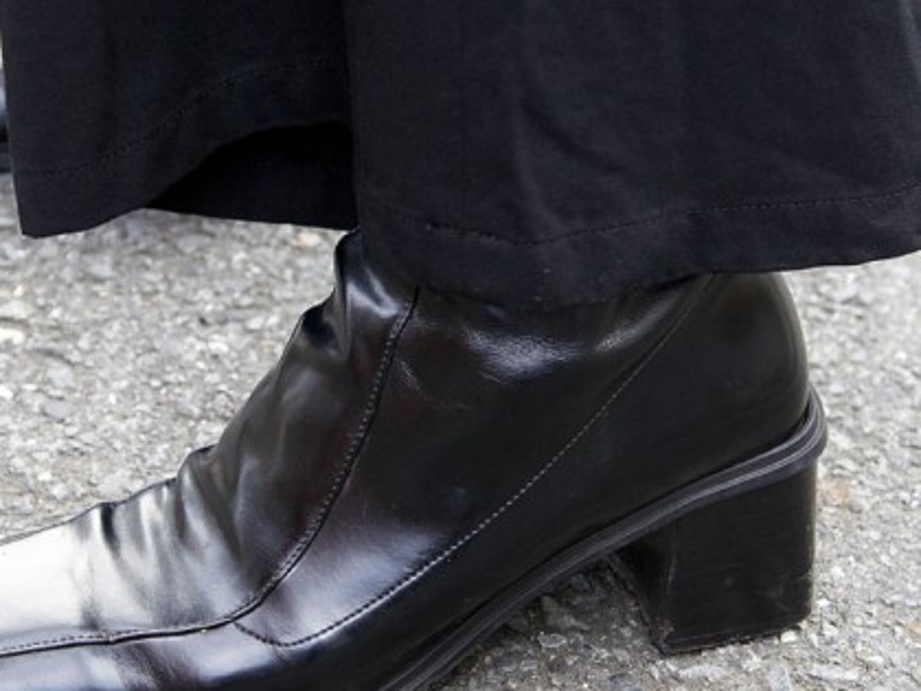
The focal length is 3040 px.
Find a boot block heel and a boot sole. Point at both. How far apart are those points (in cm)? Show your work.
Boot block heel: pixel (729, 567), depth ≈ 86.5 cm
Boot sole: pixel (459, 643), depth ≈ 85.2 cm
Gap in the image plane ≈ 8.0 cm
Depth gap = 86.5 - 85.2 = 1.3 cm
Distance = sqrt(gap in the image plane^2 + depth gap^2) = sqrt(8.0^2 + 1.3^2) = 8.1 cm
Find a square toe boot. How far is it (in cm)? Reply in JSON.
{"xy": [389, 523], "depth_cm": 82.6}
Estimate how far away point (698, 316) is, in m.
0.814
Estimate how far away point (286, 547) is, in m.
0.833
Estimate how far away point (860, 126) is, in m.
0.769
